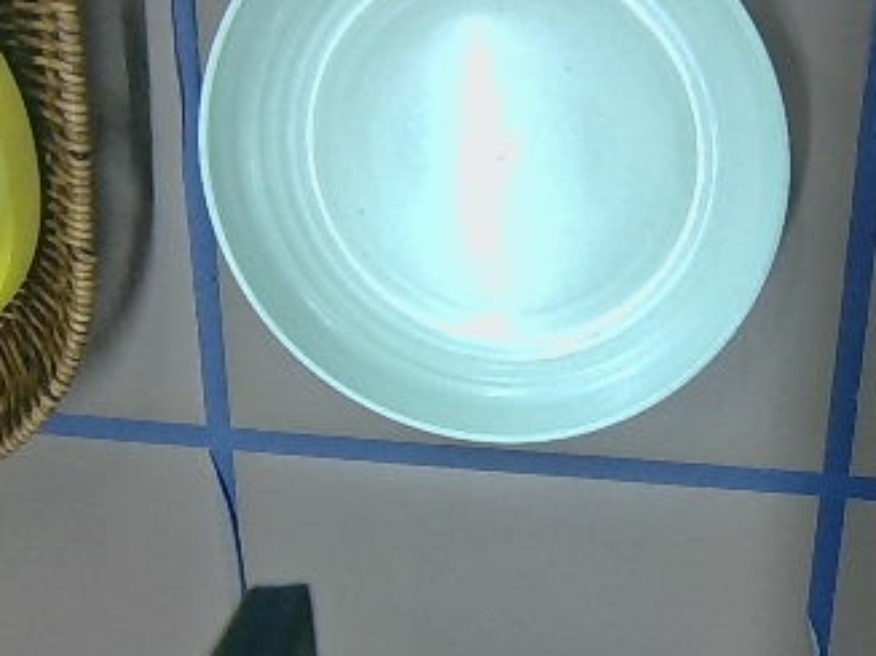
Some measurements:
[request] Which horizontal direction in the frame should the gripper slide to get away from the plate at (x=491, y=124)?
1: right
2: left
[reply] 1: right
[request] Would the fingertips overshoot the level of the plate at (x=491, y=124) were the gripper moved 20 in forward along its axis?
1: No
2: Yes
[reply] 2: Yes
